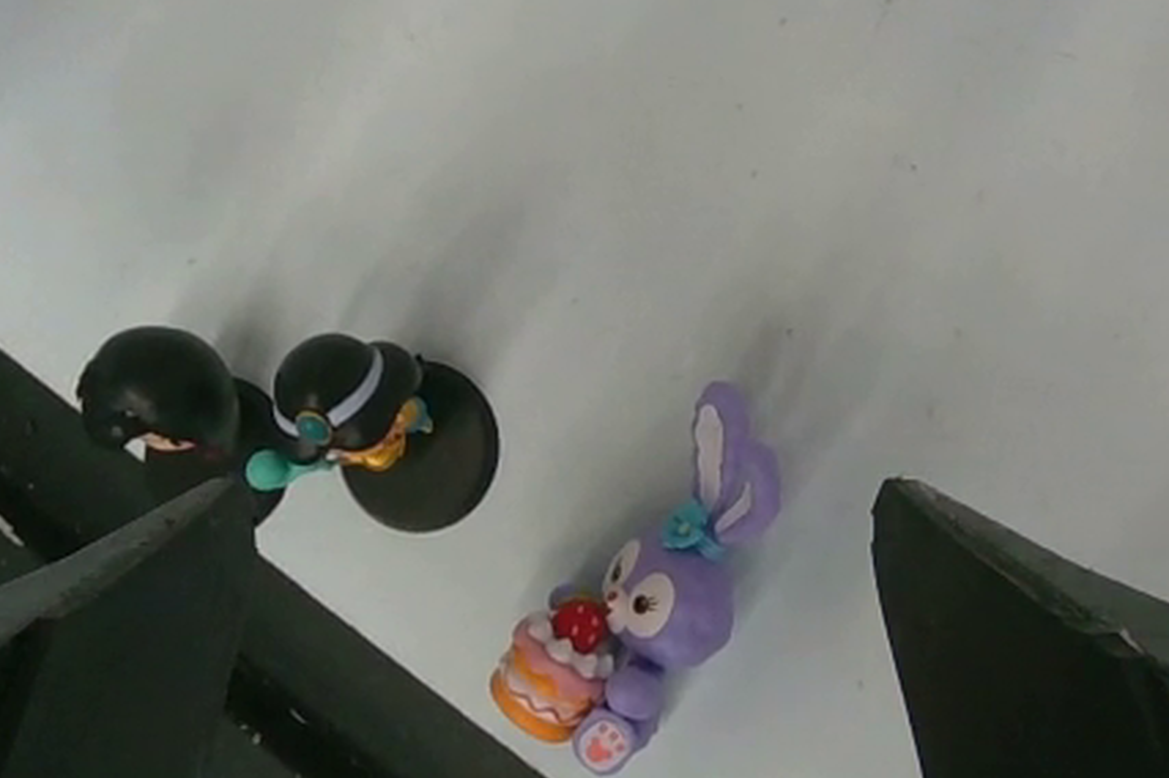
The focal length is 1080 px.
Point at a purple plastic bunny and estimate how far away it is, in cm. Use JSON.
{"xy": [672, 590], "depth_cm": 24.6}
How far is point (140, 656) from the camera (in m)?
0.110
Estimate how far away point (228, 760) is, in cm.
30.1
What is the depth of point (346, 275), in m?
0.304
